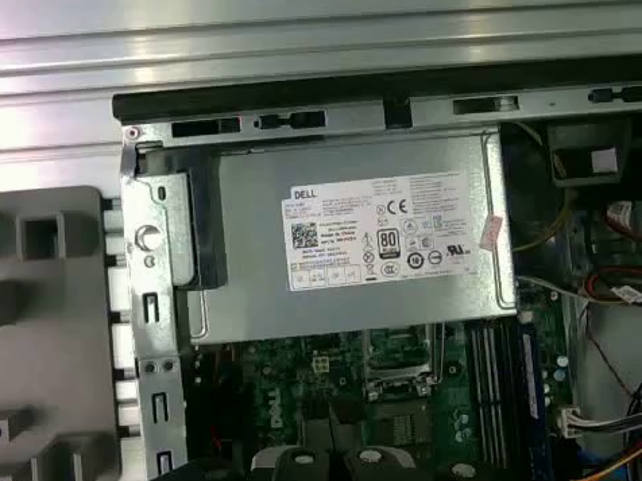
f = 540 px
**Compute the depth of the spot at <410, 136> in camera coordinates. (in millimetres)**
around 222 mm

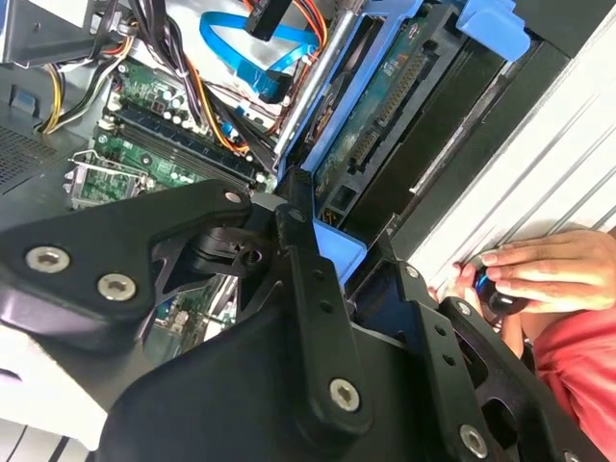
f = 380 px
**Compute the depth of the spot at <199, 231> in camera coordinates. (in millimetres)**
around 96 mm

